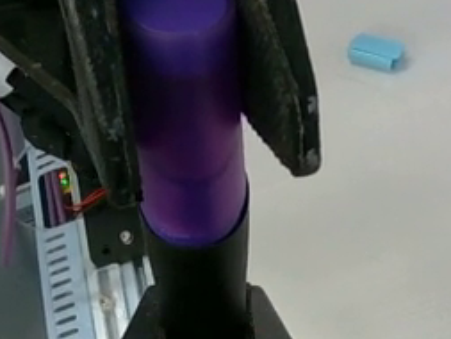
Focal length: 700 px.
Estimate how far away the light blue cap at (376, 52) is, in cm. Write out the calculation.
Physical size ≈ 4.7 cm
Edges: (348, 47), (406, 59)
Size in the image = √((406 − 348)² + (59 − 47)²) = 59 px
Distance = focal length × physical size ÷ size in the image = 700 × 4.7 ÷ 59 = 55.8 cm
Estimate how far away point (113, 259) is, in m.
0.551
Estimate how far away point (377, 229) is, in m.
0.506
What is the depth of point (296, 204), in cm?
53.4
